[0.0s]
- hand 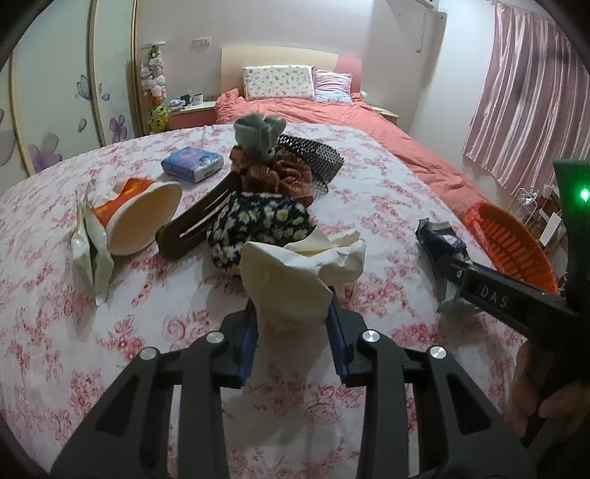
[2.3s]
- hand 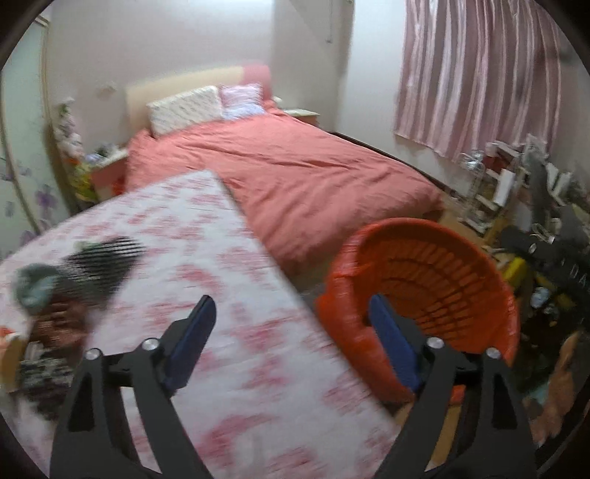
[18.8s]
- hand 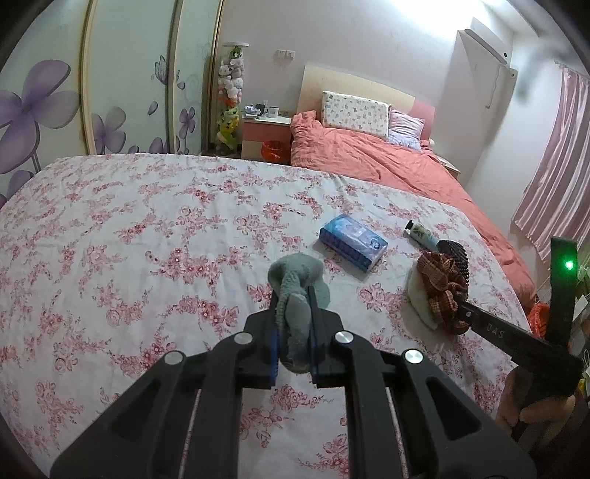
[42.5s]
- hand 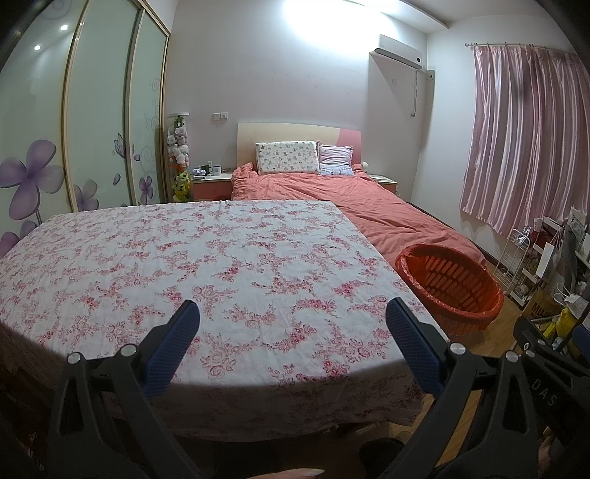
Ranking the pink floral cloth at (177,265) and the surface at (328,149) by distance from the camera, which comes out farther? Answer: the surface at (328,149)
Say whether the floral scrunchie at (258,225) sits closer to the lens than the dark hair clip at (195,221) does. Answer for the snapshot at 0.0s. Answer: yes
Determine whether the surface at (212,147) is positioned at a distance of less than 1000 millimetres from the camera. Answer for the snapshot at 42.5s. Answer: no
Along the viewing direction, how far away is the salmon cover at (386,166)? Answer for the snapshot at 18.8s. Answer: 1370 millimetres
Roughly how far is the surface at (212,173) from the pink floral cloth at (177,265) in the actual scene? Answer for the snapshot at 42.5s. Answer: 2160 millimetres
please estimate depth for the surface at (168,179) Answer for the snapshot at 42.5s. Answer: 2223 millimetres
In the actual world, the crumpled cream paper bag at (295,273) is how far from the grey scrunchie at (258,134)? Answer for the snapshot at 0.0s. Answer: 130 millimetres
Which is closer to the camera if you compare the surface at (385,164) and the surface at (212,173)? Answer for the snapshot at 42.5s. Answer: the surface at (212,173)
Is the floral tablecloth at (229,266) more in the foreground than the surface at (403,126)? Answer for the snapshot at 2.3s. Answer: yes
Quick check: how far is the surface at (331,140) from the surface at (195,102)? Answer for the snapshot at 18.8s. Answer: 1214 millimetres
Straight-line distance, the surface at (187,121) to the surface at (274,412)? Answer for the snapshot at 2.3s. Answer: 2092 millimetres
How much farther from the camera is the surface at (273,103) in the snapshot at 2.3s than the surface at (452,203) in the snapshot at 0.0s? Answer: 1254 millimetres
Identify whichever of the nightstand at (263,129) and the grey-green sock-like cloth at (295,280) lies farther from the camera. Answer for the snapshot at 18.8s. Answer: the nightstand
